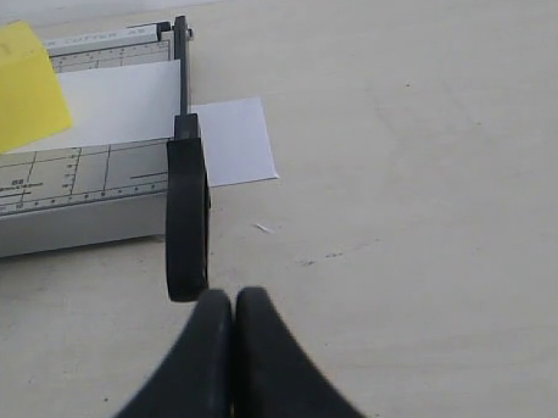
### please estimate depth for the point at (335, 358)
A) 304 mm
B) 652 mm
A) 304 mm

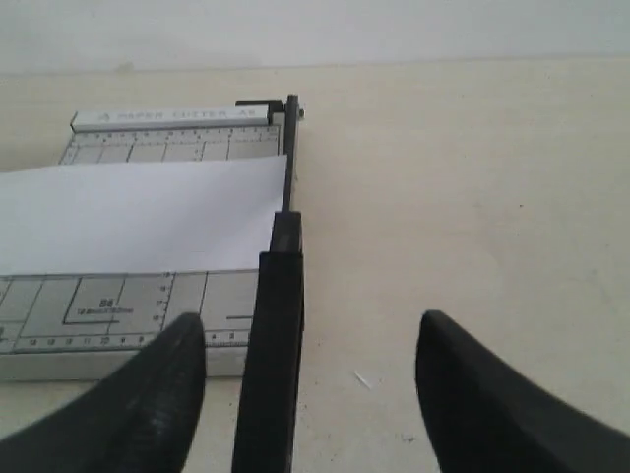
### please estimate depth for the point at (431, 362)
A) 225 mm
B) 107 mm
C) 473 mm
B) 107 mm

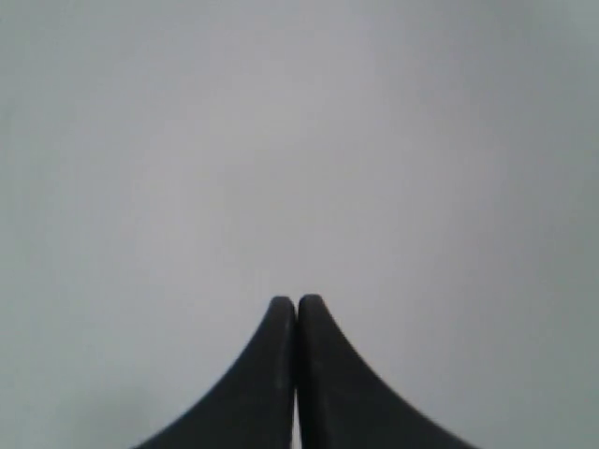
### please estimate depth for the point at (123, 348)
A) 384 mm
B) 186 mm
A) 384 mm

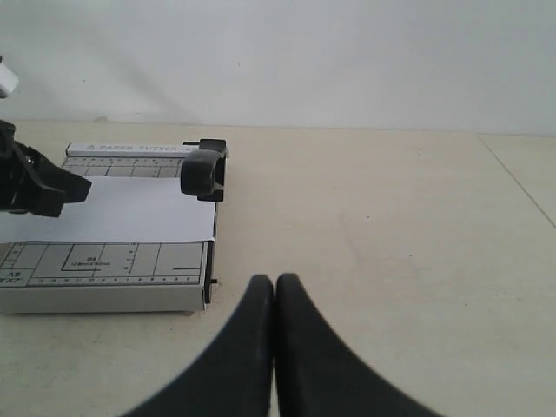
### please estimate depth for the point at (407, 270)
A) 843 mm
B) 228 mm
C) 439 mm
C) 439 mm

